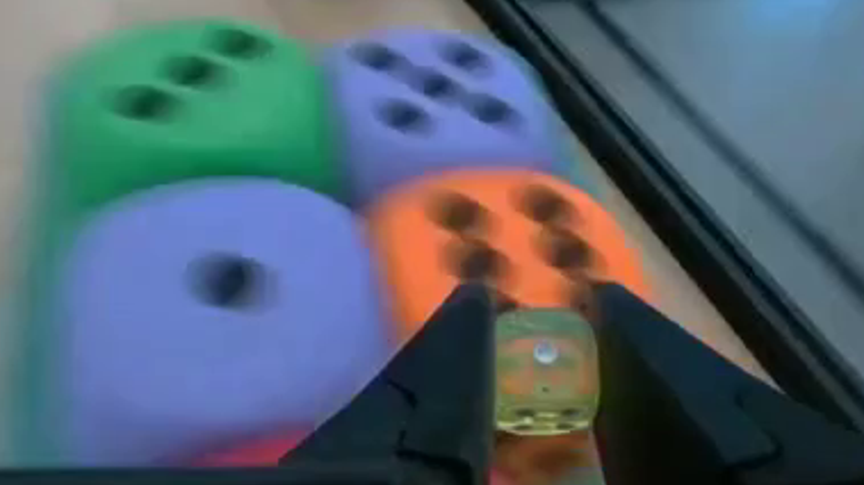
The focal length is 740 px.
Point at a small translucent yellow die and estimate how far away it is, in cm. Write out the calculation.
Location: (543, 379)
Edge pixels: (545, 308), (545, 436)
Span in the image = 436 - 308 = 128 px
Real span ≈ 1.7 cm
Distance from the camera = focal length * real span / span in the image = 740 * 1.7 / 128 = 9.8 cm
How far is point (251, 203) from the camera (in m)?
0.20
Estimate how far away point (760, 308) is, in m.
0.30
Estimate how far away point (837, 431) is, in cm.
6.4
